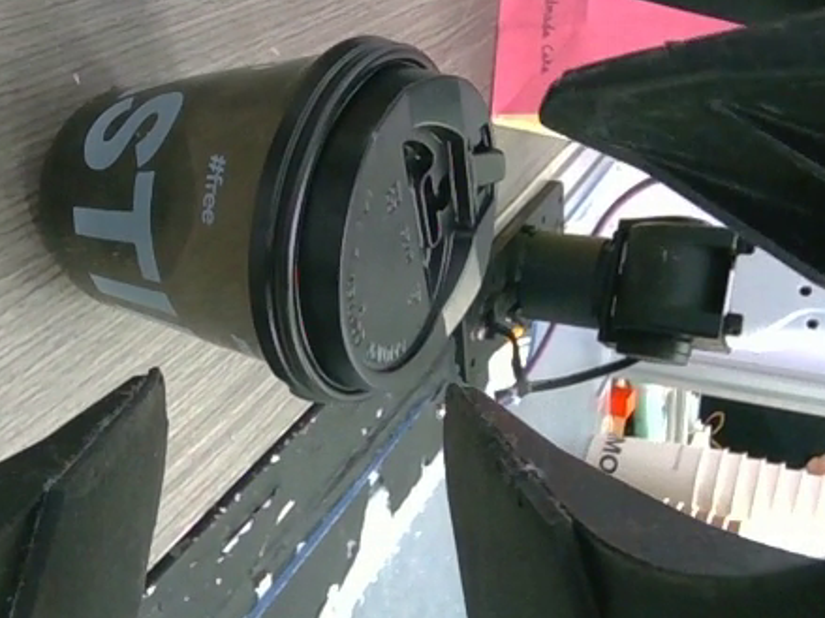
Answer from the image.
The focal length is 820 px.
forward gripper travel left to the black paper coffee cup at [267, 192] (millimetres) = 42
